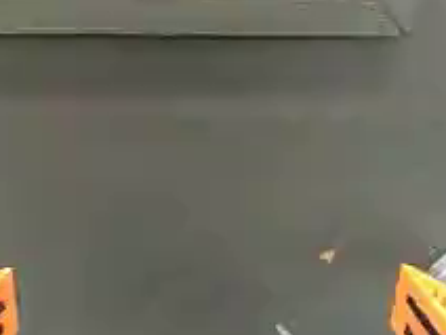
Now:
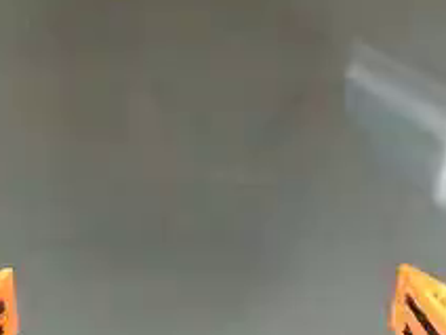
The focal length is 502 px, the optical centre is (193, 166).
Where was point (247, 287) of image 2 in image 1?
out of view
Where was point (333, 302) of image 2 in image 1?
out of view
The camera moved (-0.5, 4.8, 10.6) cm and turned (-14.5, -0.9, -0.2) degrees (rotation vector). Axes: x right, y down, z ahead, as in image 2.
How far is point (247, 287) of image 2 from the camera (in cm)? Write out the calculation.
In image 1: out of view, so can't triangulate
Depth by eye ≈ 24.0 cm
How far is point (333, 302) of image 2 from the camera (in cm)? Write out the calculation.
In image 1: out of view, so can't triangulate
Depth by eye ≈ 24.8 cm
